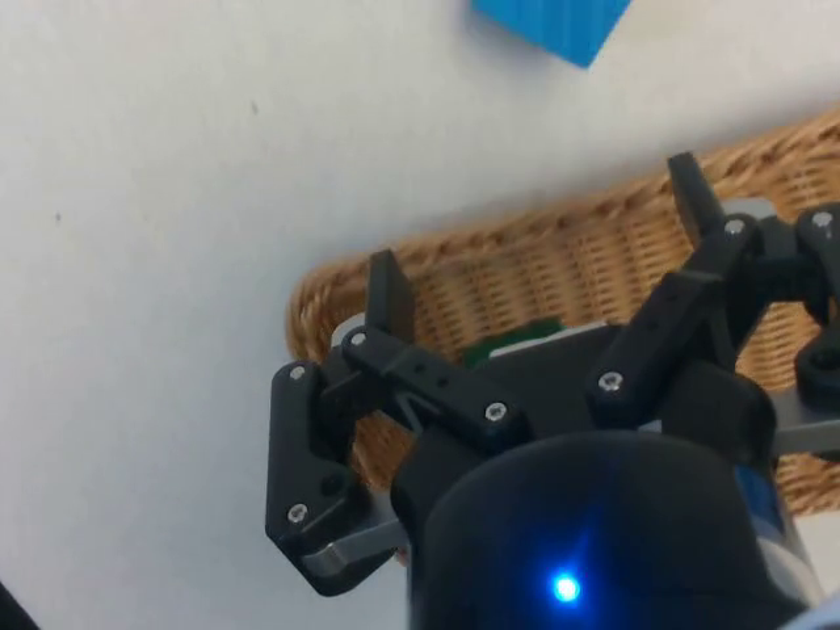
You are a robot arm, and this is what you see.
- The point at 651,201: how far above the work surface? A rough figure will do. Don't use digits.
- fifty-nine millimetres
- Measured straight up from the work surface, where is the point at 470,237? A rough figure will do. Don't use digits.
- fifty-six millimetres
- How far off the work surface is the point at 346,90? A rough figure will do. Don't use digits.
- zero millimetres
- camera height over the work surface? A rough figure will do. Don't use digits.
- three hundred forty-six millimetres
